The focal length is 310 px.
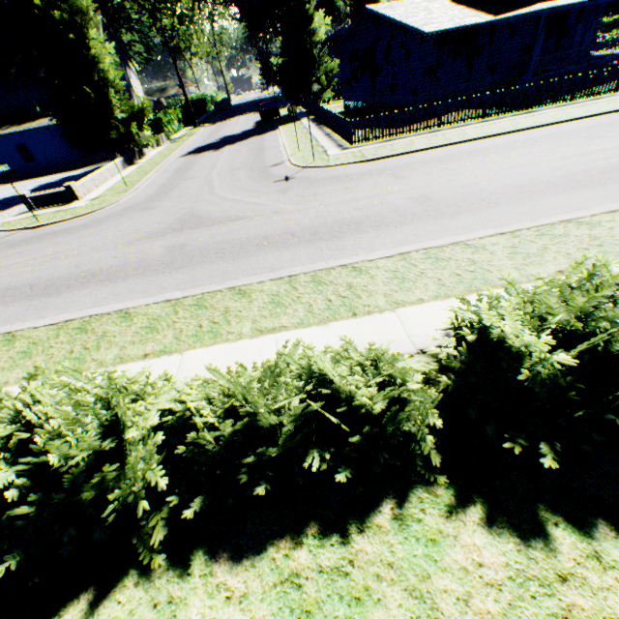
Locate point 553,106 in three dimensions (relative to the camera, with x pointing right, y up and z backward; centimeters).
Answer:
(1338, 1110, -1695)

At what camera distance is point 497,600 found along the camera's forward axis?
270cm

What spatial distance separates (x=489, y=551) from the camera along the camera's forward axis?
296 cm

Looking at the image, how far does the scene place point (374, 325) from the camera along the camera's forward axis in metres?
5.53

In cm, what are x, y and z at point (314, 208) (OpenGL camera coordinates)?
(19, 352, -1078)

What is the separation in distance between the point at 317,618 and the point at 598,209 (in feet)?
33.3

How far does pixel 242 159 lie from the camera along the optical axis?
19.6 meters

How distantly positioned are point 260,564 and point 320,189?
38.8 feet

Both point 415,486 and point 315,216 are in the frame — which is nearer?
point 415,486

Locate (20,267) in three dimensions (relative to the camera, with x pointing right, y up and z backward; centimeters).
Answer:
(-1004, 146, -1076)

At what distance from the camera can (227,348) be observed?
566 centimetres

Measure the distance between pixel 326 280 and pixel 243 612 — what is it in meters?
5.39

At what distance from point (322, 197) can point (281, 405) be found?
9485 millimetres

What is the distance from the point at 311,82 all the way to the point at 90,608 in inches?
1574

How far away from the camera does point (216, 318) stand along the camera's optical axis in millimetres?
6434

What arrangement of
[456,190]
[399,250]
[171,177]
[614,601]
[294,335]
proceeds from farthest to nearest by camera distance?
1. [171,177]
2. [456,190]
3. [399,250]
4. [294,335]
5. [614,601]

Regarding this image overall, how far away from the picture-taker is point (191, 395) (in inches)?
151

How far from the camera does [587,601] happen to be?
8.57ft

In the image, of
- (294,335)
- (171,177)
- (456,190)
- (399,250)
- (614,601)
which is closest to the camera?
(614,601)

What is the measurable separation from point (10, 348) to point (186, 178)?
13827 millimetres

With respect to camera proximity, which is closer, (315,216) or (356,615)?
(356,615)

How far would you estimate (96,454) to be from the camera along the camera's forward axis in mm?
3443

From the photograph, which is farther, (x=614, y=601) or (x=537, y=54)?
(x=537, y=54)
